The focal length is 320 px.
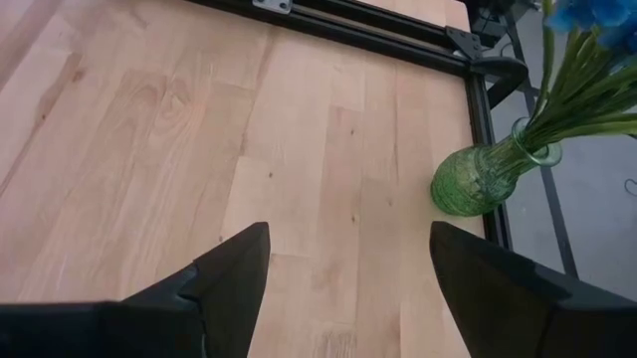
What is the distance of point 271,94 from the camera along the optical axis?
389 mm

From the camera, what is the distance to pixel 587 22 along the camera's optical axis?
184 mm

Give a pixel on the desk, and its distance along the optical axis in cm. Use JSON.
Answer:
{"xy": [149, 149], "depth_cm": 32.4}

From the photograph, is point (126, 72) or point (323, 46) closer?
point (126, 72)

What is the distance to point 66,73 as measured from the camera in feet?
1.099

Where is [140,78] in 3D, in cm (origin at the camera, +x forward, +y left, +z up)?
(35.4, 20.0, 11.4)

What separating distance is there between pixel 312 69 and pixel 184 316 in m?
0.406

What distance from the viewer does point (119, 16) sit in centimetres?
38.1

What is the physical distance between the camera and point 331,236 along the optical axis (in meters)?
0.335

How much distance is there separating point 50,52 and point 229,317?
1.361ft

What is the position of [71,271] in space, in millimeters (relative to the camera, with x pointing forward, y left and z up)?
(265, 208, -76)

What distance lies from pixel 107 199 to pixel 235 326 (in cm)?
28.2

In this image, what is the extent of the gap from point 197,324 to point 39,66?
411mm

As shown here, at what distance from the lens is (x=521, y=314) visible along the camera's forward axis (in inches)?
2.52

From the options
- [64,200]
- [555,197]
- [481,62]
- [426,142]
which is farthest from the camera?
[555,197]

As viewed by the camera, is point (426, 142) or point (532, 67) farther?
point (532, 67)

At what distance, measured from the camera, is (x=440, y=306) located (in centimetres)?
33.3

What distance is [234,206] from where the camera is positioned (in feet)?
1.057
